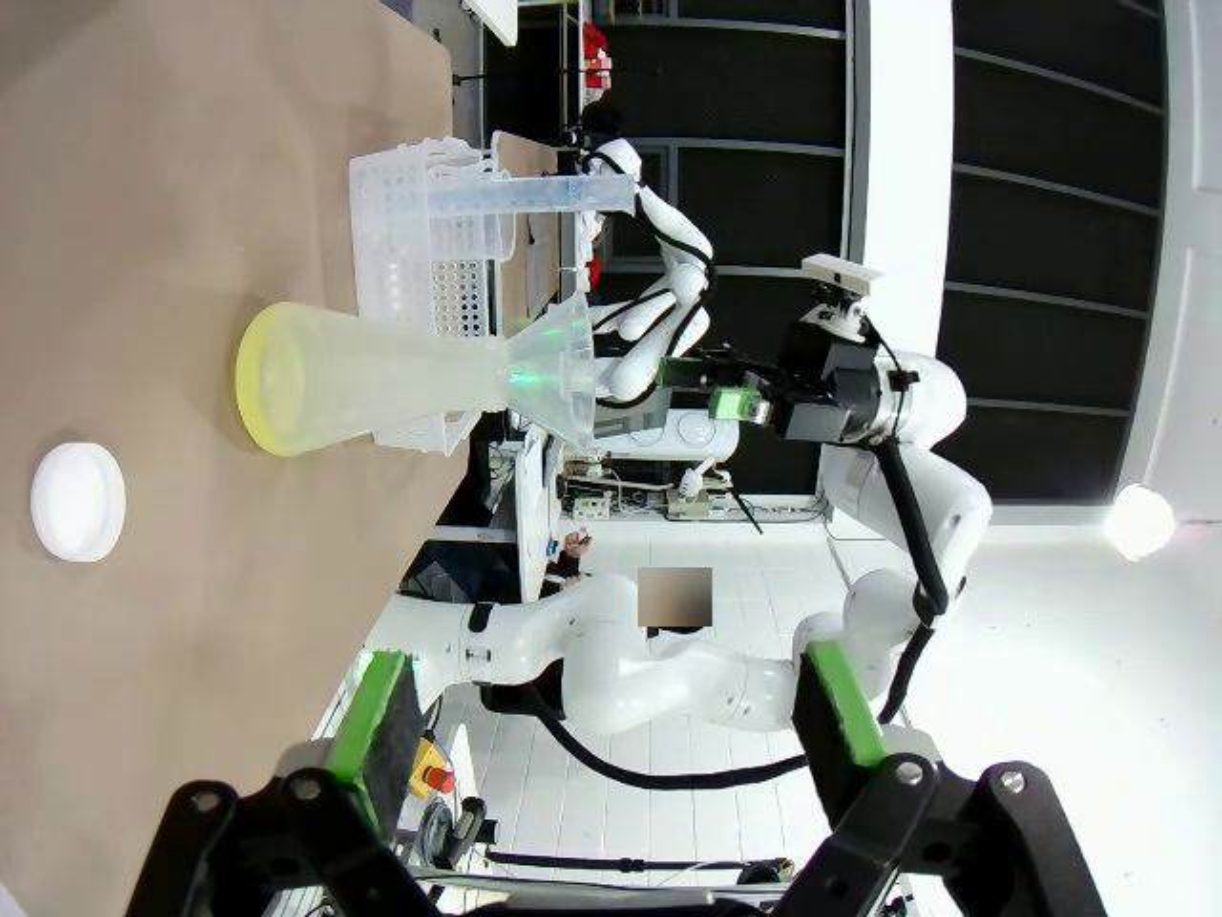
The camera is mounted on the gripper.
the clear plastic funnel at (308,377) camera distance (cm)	40.1
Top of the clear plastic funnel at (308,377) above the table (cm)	16.3
